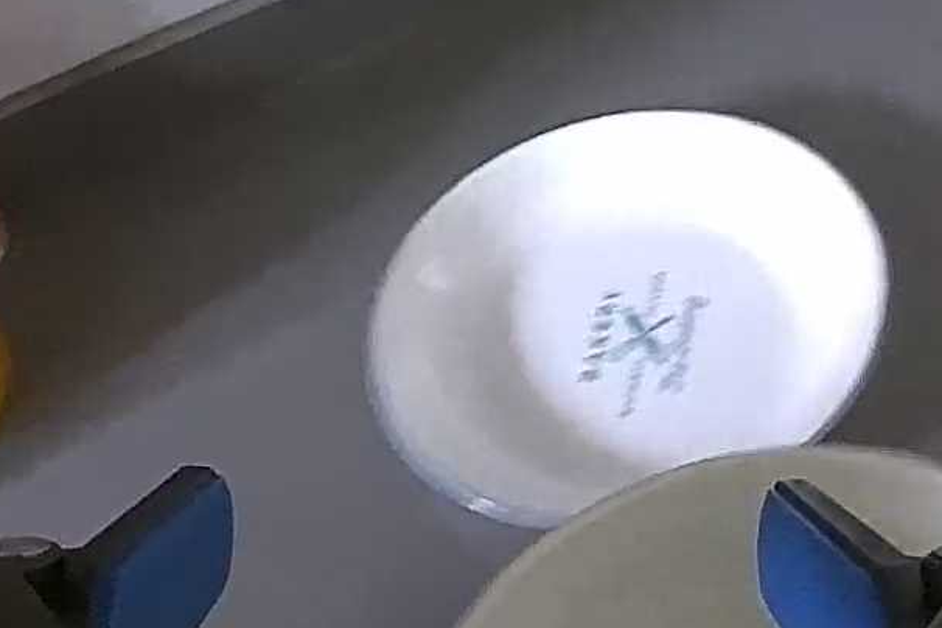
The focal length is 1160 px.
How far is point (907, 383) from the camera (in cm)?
37.5
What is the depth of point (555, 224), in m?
0.450
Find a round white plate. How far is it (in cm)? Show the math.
Location: (627, 300)
Opposite edges: (371, 387), (872, 223)
Size in pixels = √((872 − 371)² + (387 − 223)²) = 527 px
Physical size ≈ 18.2 cm
Distance = focal length × physical size / size in pixels = 1160 × 18.2 / 527 = 40.1 cm
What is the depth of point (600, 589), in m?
0.248
